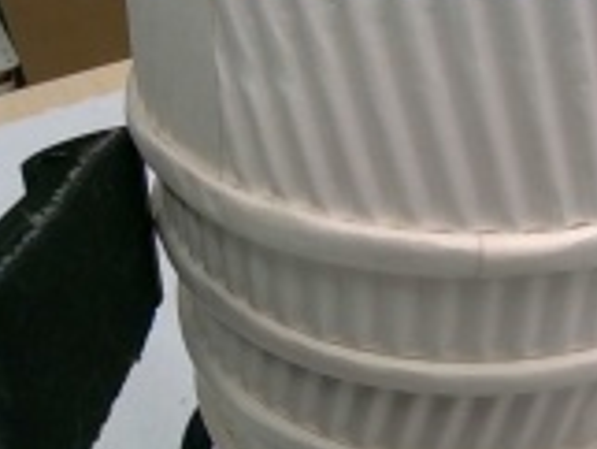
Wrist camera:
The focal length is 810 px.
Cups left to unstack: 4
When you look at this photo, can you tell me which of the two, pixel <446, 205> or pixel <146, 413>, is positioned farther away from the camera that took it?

Pixel <146, 413>.

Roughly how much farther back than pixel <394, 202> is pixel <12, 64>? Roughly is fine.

76 inches.

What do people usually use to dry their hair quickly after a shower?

A hair dryer

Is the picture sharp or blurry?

Somewhat blurry

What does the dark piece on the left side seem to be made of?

It seems to be made of a felt-like fabric.

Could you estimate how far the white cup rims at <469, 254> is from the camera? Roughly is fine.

2 inches.

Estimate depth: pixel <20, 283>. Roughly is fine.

3 inches.

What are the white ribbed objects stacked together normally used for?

They are cups, normally used for holding drinks.

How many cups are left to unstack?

4 cups

